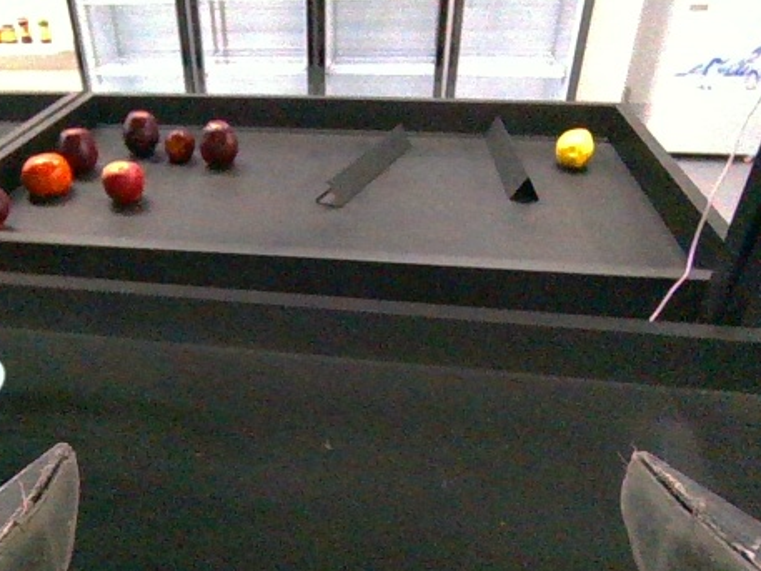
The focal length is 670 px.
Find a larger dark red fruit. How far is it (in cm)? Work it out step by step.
Location: (140, 125)
Edges: (141, 110), (141, 157)
Size in the image = 157 - 110 = 47 px
True size ≈ 9.4 cm
Depth = focal length · true size / size in the image = 670 · 9.4 / 47 = 134.0 cm
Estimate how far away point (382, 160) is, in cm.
131.3
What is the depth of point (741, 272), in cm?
73.0
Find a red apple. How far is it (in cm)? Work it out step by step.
Location: (122, 175)
Edges: (123, 160), (123, 205)
Size in the image = 205 - 160 = 45 px
True size ≈ 8.1 cm
Depth = focal length · true size / size in the image = 670 · 8.1 / 45 = 120.6 cm
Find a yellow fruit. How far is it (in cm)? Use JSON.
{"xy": [573, 150], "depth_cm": 124.3}
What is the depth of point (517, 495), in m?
0.623
